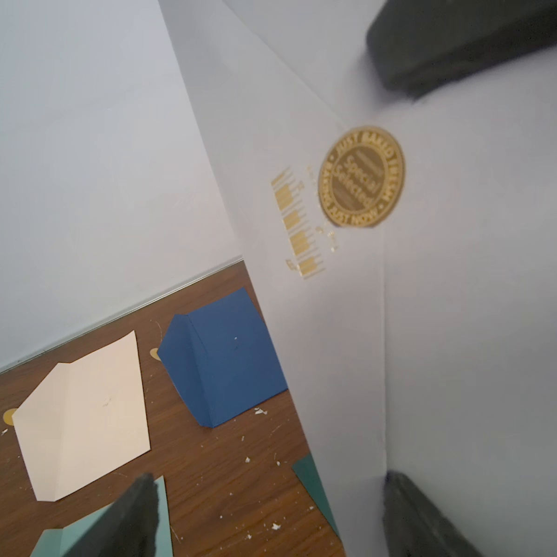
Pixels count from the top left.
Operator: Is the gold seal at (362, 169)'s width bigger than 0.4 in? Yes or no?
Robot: yes
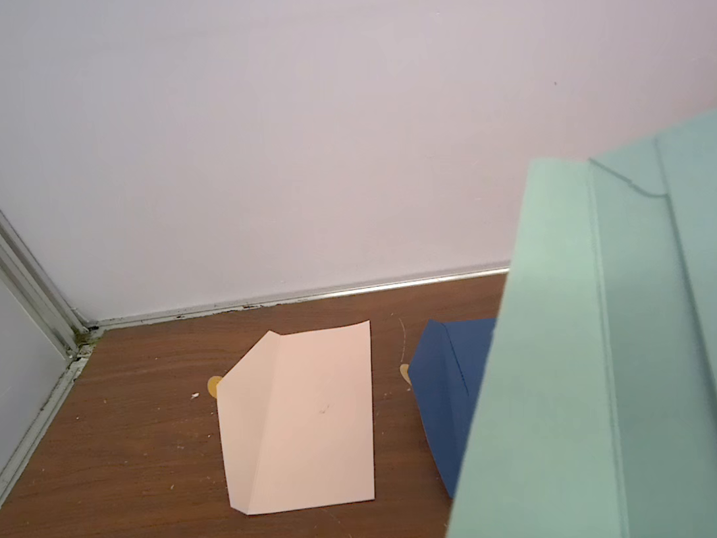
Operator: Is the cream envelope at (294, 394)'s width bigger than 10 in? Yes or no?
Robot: no
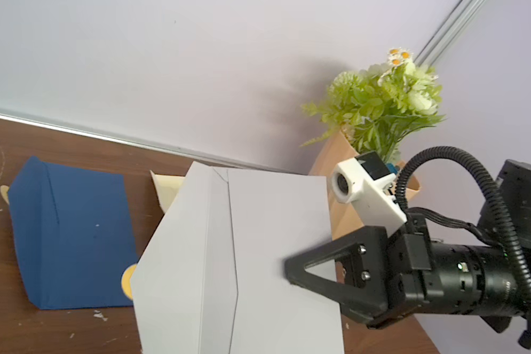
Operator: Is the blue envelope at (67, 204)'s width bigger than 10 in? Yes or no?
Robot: no
